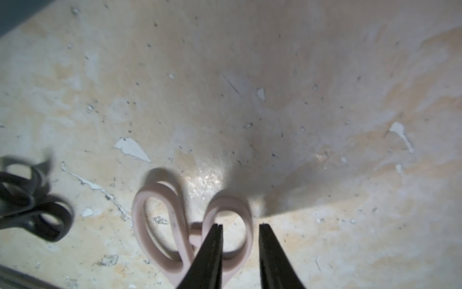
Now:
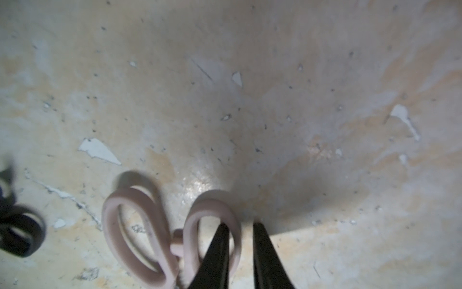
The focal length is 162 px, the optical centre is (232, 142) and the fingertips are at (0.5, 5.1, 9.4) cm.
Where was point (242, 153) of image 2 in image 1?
[259, 157]
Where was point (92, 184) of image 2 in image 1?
[122, 178]
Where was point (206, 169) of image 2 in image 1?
[227, 169]
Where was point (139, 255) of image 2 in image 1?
[158, 245]
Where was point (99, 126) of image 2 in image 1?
[134, 128]
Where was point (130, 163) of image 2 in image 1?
[159, 161]
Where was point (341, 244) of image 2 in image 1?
[341, 241]
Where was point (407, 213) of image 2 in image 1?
[400, 215]
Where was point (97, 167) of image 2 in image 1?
[128, 163]
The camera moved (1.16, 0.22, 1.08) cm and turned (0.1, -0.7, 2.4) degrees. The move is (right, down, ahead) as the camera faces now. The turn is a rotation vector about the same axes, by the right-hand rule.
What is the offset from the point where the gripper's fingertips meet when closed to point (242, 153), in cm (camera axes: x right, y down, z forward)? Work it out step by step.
Match in image 1: (259, 157)
Lens distortion: small
Without the rotation = (259, 157) rotated by (-0.1, 0.7, -2.4) degrees = (262, 156)
Disparity in x = 262 - 242 = 20 px
Pixels from centre = 262 - 232 = 30 px
Depth = (focal length × move right - pixels from centre × move ahead) / disparity = (162 × 1.16 - 30 × 1.08) / 20 = (187.92 - 32.4) / 20 = 155.52 / 20 = 7.8 cm
Right of the camera = (x - centre x) × depth / focal length = (242 - 232) × 7.8 / 162 = 0.5 cm
Down from the camera = (y - centre y) × depth / focal length = (153 - 142) × 7.8 / 162 = 0.5 cm
Offset = (right, down, depth) - fingertips = (0.5, 0.5, 7.8) - (0.5, 5.1, 9.4) = (0.0, -4.6, -1.6) cm
If I closed now, would that point be between the fingertips? no
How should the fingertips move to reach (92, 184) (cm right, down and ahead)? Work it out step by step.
Match in image 1: (122, 178)
Lens distortion: small
Without the rotation = (122, 178) rotated by (-0.1, 0.7, -2.4) degrees = (126, 183)
Disparity in x = 126 - 92 = 34 px
Pixels from centre = 126 - 232 = -106 px
Depth = (focal length × move right - pixels from centre × move ahead) / disparity = (162 × 1.16 - (-106) × 1.08) / 34 = (187.92 - (-114.48)) / 34 = 302.4 / 34 = 8.9 cm
Right of the camera = (x - centre x) × depth / focal length = (92 - 232) × 8.9 / 162 = -7.7 cm
Down from the camera = (y - centre y) × depth / focal length = (184 - 142) × 8.9 / 162 = 2.3 cm
Offset = (right, down, depth) - fingertips = (-7.7, 2.3, 8.9) - (0.5, 5.1, 9.4) = (-8.2, -2.8, -0.5) cm
If I closed now, would that point be between the fingertips? no
